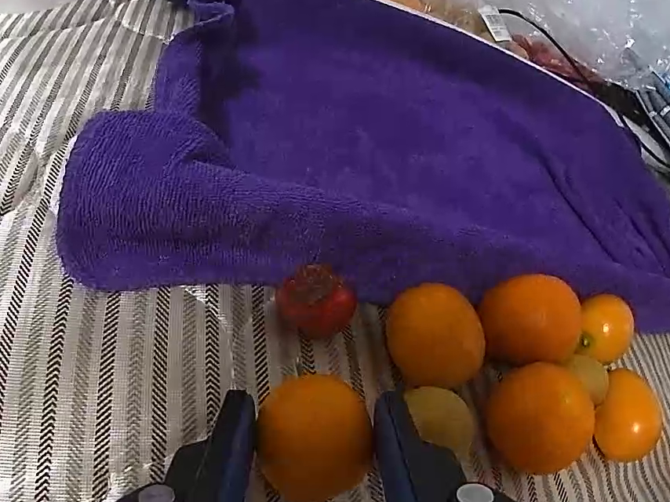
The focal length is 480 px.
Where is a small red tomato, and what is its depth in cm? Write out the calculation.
Pixel: (314, 299)
Endpoints: (290, 277), (342, 328)
Size in the image = sqrt((342 - 290)^2 + (328 - 277)^2) = 73 px
Physical size: about 2.3 cm
Distance from the camera = focal length * physical size / size in the image = 480 * 2.3 / 73 = 15.1 cm
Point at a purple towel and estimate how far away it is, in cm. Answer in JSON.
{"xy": [318, 121], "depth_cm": 22.4}
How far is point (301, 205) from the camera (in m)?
0.142
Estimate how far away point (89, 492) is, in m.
0.107
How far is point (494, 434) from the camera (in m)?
0.149
